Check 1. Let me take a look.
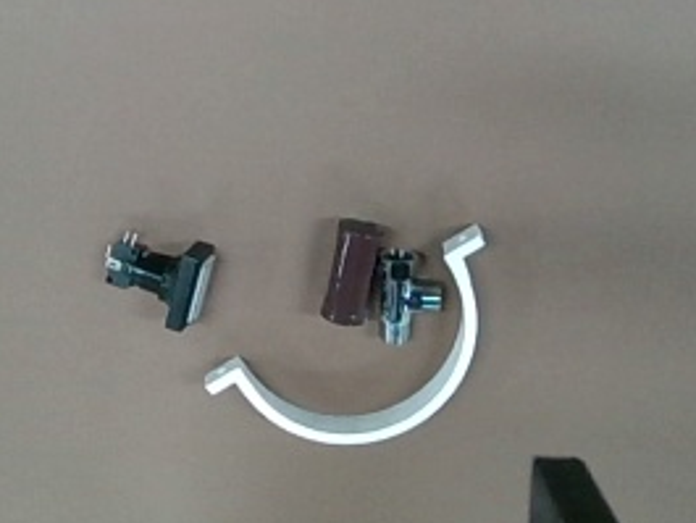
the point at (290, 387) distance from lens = 67.7 cm
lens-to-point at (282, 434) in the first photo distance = 68.8 cm
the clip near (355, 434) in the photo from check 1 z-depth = 66.6 cm
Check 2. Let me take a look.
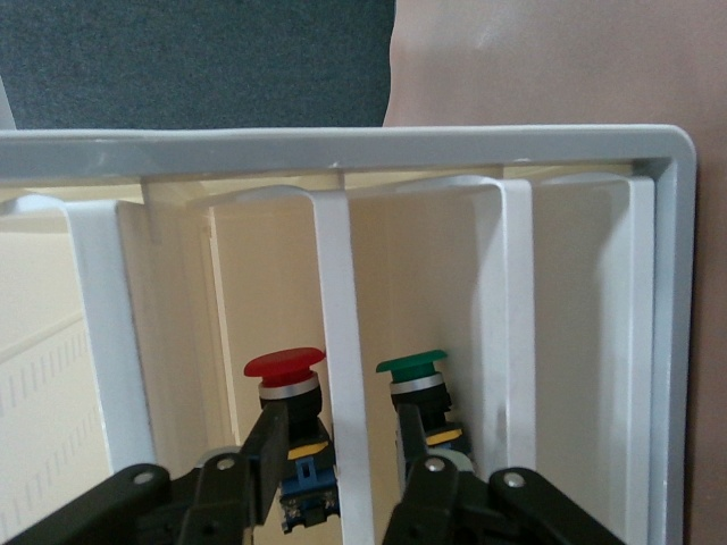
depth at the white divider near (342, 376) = 15.2 cm
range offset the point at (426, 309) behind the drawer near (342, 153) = 10.7 cm
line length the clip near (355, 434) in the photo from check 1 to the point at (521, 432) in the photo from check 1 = 11.1 cm
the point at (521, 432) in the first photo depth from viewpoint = 69.2 cm
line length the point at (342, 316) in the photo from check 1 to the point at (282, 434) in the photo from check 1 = 10.5 cm
